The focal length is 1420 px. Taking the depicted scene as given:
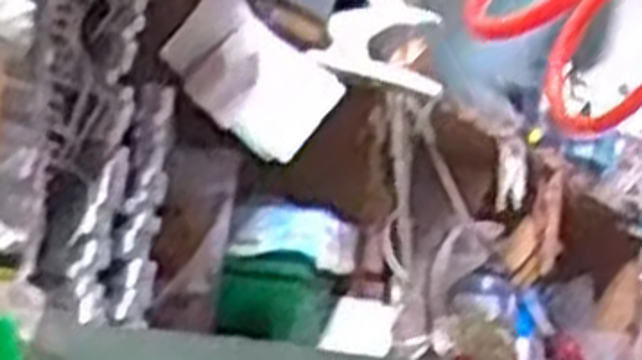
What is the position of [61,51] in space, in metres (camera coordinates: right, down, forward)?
(-0.182, -0.090, 1.015)

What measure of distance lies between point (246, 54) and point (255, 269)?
0.301m

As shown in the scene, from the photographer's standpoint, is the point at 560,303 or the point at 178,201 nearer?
the point at 178,201

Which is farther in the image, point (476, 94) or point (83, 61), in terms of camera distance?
point (476, 94)

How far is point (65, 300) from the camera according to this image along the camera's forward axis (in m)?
1.001

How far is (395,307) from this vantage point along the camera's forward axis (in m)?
1.395

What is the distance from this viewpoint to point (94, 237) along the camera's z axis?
1.024 meters

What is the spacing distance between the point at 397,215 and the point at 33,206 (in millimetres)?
506

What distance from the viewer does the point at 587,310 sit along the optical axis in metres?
2.401

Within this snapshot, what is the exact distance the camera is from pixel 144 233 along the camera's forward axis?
106.0cm

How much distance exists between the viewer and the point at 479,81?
1.734 meters

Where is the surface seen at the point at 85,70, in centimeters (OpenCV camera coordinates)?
(-16.8, -7.8, 102.9)

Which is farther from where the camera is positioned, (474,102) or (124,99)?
(474,102)

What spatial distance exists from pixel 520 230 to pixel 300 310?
0.601 meters

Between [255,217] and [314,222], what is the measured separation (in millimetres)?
58

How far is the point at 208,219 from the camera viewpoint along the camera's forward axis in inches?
51.85

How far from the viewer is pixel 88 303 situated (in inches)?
39.88

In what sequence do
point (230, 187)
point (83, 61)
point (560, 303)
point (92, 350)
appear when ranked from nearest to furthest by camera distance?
1. point (92, 350)
2. point (83, 61)
3. point (230, 187)
4. point (560, 303)

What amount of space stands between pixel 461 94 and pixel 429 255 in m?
0.399

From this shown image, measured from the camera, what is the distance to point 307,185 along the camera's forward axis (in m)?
1.391

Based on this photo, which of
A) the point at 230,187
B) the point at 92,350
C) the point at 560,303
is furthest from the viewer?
the point at 560,303

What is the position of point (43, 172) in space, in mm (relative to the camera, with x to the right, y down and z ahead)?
(-193, -5, 1000)

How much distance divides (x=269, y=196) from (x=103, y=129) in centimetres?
37.1
